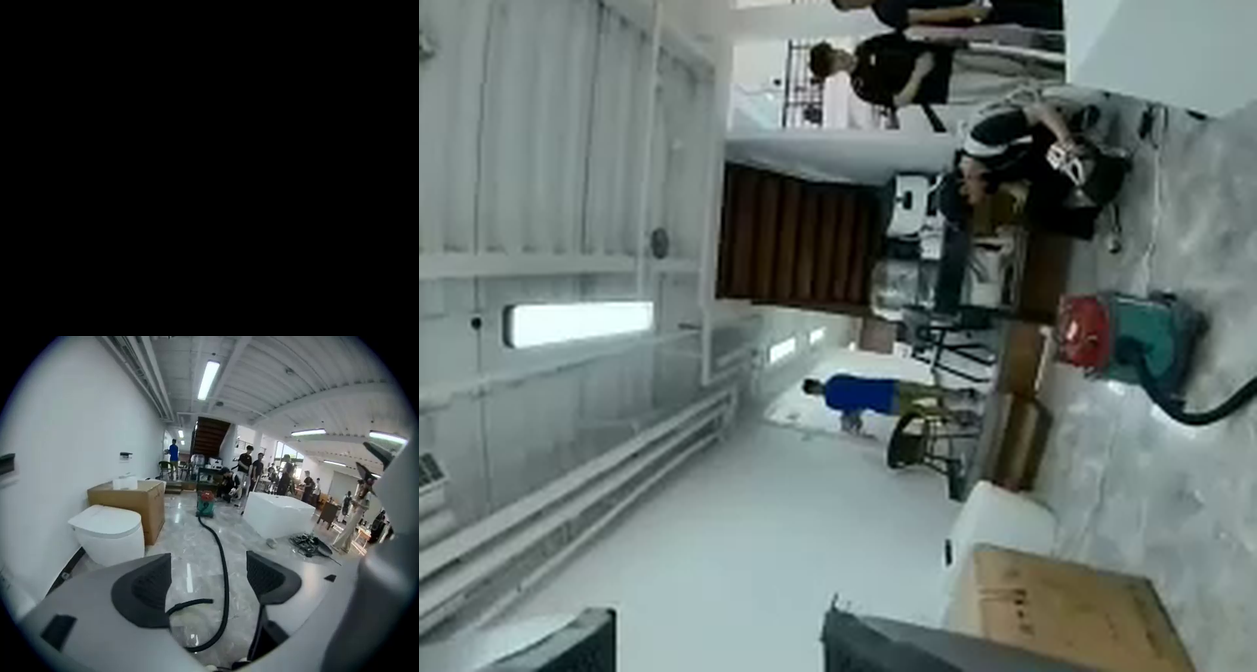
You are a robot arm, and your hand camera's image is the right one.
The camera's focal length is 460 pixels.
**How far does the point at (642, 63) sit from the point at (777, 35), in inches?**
~47 in

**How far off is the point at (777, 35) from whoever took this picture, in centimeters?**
~347 cm

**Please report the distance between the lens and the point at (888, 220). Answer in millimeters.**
~4425 mm

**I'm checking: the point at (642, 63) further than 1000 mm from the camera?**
yes

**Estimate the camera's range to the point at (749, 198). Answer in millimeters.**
~4315 mm

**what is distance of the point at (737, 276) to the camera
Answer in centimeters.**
~436 cm

